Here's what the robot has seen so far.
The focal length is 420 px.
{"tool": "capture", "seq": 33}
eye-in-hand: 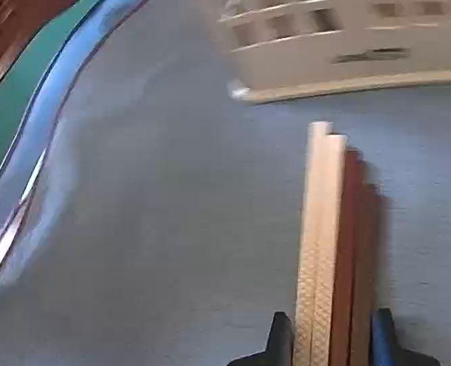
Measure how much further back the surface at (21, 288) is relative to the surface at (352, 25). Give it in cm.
around 3 centimeters
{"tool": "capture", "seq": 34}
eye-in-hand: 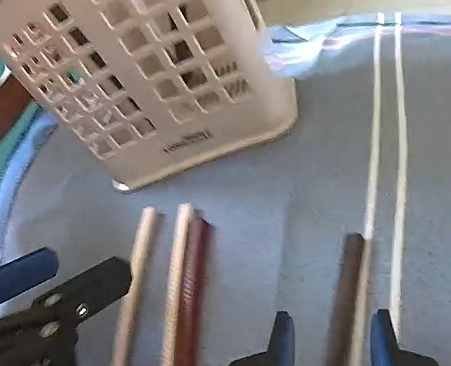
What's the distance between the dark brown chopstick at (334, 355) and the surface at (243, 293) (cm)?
around 5 centimeters
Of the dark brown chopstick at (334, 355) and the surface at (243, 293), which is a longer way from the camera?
the surface at (243, 293)
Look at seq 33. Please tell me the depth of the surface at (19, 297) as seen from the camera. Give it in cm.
around 18 centimeters
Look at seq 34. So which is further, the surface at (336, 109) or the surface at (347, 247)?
the surface at (336, 109)
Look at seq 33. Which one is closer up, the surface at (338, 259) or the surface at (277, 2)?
the surface at (338, 259)
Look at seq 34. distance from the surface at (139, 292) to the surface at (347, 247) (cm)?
around 11 centimeters
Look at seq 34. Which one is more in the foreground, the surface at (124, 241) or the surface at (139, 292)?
the surface at (139, 292)
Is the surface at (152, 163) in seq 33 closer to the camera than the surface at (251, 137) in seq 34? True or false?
true
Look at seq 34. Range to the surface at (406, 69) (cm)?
around 21 centimeters
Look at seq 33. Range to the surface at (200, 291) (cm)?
around 15 centimeters
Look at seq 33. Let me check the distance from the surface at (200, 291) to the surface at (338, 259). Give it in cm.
around 5 centimeters
